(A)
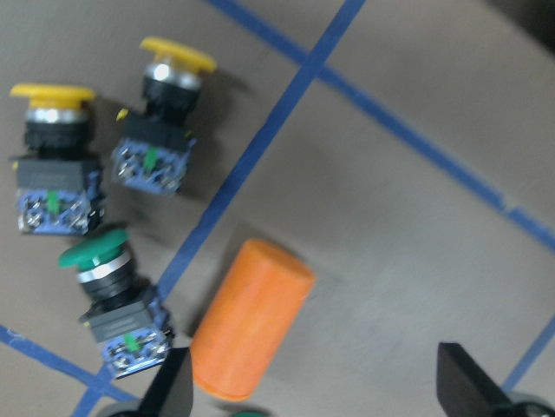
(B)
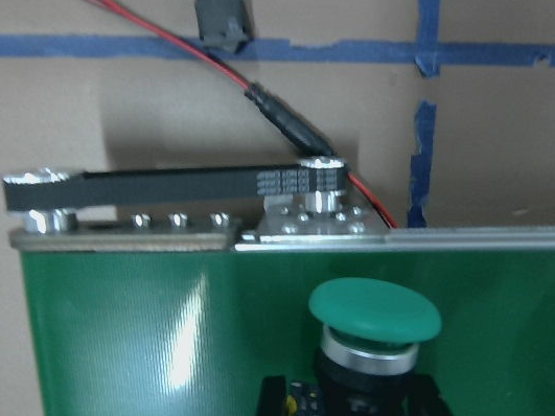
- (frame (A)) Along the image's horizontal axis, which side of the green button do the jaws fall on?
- right
